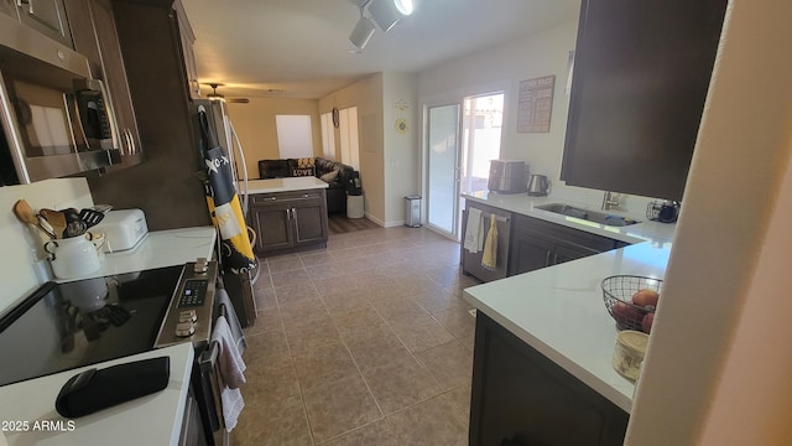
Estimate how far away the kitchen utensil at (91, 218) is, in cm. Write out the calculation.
Endpoints: (78, 215), (104, 215)
True size ≈ 12.9 cm
Size in the image = 104 - 78 = 26 px
Focal length ≈ 330 px
Depth = focal length × true size / size in the image = 330 × 12.9 / 26 = 163.7 cm
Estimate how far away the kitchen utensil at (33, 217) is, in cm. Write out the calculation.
Endpoints: (15, 202), (54, 239)
True size ≈ 22.1 cm
Size in the image = √((54 - 15)² + (239 - 202)²) = 54 px
Depth = focal length × true size / size in the image = 330 × 22.1 / 54 = 135.1 cm
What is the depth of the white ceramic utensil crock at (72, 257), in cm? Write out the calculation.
Endpoints: (49, 262), (99, 252)
True size ≈ 23.0 cm
Size in the image = √((99 - 49)² + (262 - 252)²) = 51 px
Depth = focal length × true size / size in the image = 330 × 23.0 / 51 = 148.8 cm
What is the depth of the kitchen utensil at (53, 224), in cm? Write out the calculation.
Endpoints: (53, 210), (53, 238)
True size ≈ 13.0 cm
Size in the image = 238 - 210 = 28 px
Depth = focal length × true size / size in the image = 330 × 13.0 / 28 = 153.2 cm
